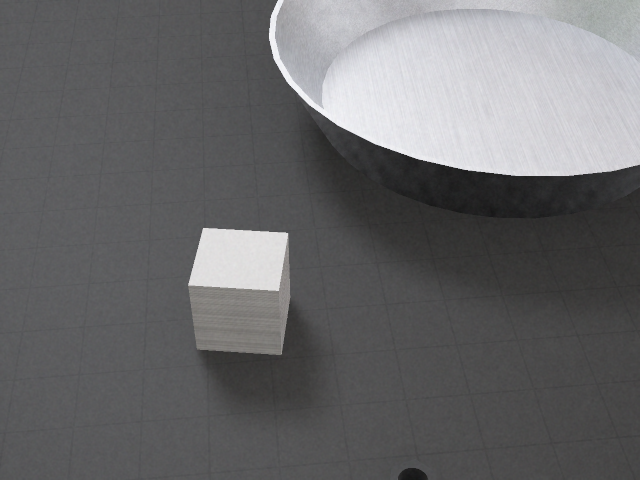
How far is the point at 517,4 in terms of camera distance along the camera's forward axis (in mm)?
576

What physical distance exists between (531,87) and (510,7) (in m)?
0.084

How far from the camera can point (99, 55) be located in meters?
0.548

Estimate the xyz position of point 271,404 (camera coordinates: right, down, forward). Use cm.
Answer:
(-1.9, 6.4, 36.5)

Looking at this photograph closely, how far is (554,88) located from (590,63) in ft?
0.116

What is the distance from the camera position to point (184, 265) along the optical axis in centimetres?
42.1

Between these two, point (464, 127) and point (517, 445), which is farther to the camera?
point (464, 127)

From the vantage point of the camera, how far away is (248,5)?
59.0cm

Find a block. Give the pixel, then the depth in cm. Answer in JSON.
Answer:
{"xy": [240, 291], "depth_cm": 36.0}

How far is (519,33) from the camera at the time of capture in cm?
55.8

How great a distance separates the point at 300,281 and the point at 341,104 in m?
0.130

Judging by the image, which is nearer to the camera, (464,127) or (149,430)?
(149,430)

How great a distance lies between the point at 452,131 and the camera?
487 mm

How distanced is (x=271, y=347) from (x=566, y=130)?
8.17 inches

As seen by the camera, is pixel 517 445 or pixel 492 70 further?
pixel 492 70

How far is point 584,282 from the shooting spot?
1.356ft

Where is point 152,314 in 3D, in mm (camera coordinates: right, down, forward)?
(-71, 31, 399)

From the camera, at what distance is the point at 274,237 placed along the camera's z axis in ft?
1.244
